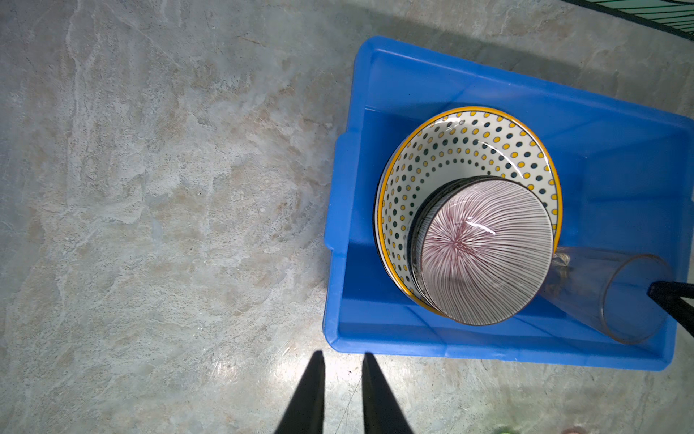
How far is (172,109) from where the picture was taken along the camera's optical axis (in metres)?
0.27

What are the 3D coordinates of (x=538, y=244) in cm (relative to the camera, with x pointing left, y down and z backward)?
(-16.3, 1.6, -20.3)

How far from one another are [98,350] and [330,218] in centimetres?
28.8

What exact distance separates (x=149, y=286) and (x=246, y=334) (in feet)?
0.38

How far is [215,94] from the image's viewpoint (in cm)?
27.1

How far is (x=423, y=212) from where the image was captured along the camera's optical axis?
0.664 ft

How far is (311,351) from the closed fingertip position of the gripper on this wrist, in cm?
22.2

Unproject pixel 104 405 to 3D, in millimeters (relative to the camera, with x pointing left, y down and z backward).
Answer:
(255, 182, -260)

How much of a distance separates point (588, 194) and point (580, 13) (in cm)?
23.5

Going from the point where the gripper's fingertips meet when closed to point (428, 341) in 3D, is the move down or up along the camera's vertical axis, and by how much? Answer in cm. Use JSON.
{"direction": "down", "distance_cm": 4.5}

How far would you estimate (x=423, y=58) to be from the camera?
0.20 metres

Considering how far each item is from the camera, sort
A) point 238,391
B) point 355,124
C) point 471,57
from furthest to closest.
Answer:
point 471,57 → point 238,391 → point 355,124

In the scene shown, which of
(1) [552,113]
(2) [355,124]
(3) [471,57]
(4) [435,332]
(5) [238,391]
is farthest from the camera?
(3) [471,57]

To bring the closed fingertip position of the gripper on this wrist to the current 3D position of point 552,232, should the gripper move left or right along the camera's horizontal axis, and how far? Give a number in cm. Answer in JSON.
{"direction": "right", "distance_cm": 16.8}

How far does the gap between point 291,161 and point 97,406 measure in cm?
32.1

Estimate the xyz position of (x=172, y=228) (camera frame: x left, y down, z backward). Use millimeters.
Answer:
(186, 5, -268)

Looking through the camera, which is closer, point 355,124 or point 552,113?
point 355,124

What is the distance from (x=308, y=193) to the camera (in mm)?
289

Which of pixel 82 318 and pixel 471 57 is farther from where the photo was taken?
pixel 471 57

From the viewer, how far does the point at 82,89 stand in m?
0.25

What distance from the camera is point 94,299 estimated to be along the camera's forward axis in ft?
0.84

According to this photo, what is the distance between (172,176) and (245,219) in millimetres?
89

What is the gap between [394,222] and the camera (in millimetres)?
263

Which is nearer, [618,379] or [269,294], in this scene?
[269,294]

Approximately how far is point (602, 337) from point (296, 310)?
1.182ft

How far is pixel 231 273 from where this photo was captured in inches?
10.92

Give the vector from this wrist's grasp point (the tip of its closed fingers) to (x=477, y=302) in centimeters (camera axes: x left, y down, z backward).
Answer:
(-12.2, 1.6, -12.4)
